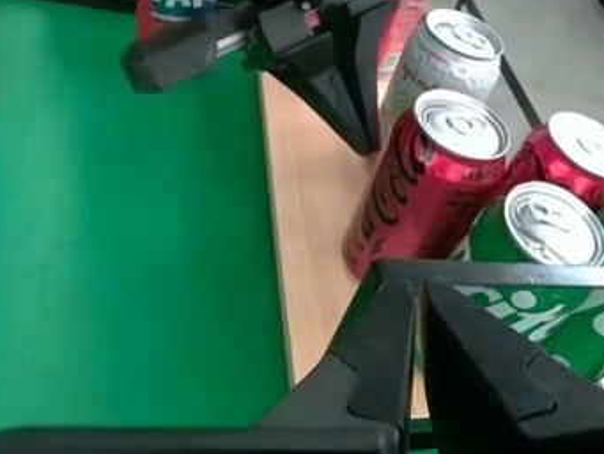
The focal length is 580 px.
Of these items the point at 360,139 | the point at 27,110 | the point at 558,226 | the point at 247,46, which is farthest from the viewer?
the point at 27,110

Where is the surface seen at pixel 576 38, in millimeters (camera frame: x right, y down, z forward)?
(1411, -970, 2764)

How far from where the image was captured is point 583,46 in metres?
2.719

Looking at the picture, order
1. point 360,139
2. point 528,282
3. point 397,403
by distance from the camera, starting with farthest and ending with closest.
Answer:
point 360,139 > point 528,282 > point 397,403

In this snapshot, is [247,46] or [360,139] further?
[360,139]

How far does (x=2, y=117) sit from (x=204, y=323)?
0.223 m

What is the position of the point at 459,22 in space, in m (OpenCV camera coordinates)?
(0.105, -0.136, 0.366)

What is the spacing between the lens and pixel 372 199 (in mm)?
332

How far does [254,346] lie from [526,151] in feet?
0.670

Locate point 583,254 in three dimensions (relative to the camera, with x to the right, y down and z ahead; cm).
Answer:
(12.6, 1.2, 24.3)

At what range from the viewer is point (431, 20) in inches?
14.10

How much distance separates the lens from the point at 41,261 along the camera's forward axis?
1.235 ft

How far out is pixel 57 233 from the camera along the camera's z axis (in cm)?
39.2

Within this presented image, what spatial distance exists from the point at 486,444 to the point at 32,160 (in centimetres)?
42.0

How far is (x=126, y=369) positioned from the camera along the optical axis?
0.343 m

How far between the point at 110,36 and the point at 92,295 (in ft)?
0.911

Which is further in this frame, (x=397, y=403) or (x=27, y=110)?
(x=27, y=110)

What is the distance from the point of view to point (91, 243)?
0.391 metres

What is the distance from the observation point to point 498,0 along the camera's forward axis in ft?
9.257

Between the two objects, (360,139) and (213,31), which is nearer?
(213,31)

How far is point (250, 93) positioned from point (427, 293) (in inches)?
18.07

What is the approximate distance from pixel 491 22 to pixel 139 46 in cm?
276.7

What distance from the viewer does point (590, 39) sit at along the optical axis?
2789 millimetres
